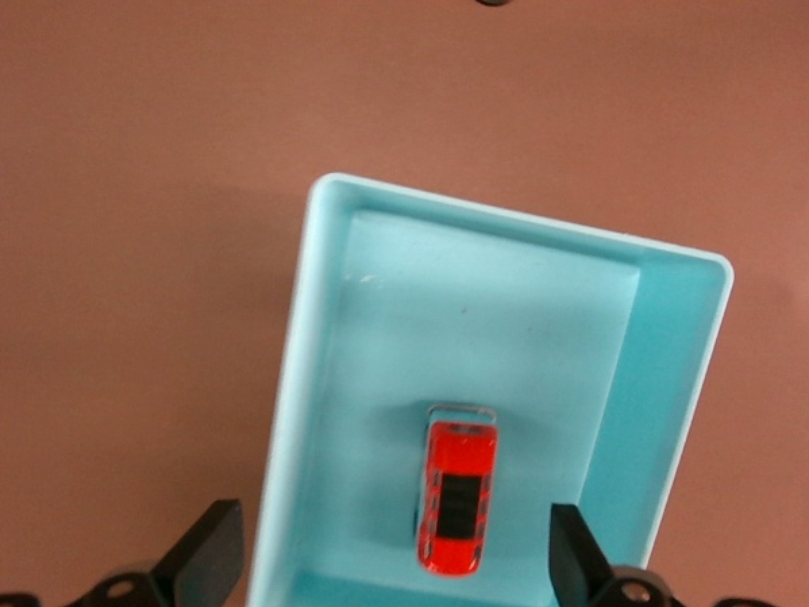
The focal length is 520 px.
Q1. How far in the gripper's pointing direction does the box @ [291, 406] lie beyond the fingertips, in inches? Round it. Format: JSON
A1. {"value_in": 6}

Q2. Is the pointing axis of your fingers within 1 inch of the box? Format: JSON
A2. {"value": false}

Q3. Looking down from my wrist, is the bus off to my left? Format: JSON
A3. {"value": false}

